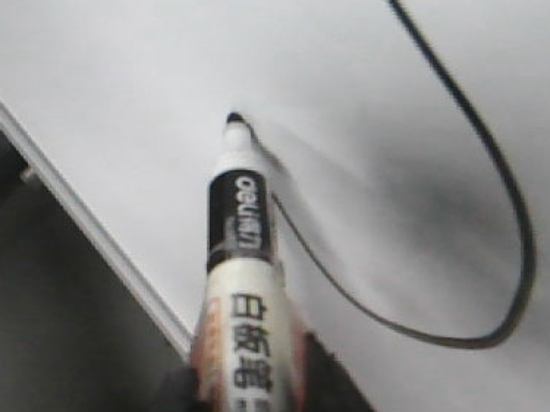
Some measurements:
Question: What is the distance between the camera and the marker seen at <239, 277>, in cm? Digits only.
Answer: 13

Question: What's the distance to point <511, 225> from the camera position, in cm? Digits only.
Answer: 13

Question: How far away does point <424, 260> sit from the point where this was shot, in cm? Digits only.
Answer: 16

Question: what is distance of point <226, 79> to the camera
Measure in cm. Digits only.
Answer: 18

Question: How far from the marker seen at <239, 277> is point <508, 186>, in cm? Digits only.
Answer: 5

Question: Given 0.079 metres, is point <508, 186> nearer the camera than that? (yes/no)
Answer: no

